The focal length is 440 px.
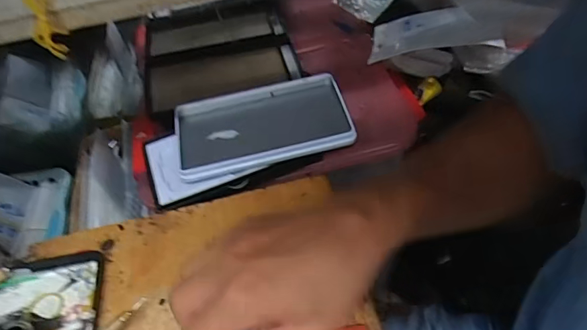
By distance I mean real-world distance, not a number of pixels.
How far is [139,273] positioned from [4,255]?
0.120 meters

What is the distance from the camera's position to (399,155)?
46.7cm

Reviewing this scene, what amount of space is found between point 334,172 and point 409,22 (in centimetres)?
21.5

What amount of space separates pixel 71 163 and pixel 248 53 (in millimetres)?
319

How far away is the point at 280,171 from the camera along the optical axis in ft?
1.454

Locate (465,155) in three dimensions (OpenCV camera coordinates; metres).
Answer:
(0.139, -0.008, 0.357)

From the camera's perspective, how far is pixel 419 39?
0.502 m

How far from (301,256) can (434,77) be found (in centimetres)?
42.2

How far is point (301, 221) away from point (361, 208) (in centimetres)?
3.8

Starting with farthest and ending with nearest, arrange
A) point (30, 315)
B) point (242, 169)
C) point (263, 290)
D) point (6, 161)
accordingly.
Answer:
point (6, 161) → point (242, 169) → point (30, 315) → point (263, 290)

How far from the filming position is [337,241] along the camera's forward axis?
0.260 m

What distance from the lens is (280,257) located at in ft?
0.847

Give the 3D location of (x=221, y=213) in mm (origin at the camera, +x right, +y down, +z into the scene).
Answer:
(-64, 43, 391)

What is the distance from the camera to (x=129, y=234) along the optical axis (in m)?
0.391

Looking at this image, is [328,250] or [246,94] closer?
[328,250]

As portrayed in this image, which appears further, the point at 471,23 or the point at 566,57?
the point at 471,23

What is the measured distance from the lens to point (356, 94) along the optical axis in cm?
51.3

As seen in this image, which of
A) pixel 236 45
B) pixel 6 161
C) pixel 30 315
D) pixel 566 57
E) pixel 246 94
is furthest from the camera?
pixel 6 161

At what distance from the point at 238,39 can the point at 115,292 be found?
34.6 cm

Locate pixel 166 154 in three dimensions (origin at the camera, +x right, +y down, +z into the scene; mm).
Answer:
(-132, -11, 460)

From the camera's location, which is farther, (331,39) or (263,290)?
(331,39)

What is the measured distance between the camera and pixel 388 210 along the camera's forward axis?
0.904ft

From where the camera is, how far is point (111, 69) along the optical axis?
24.92 inches
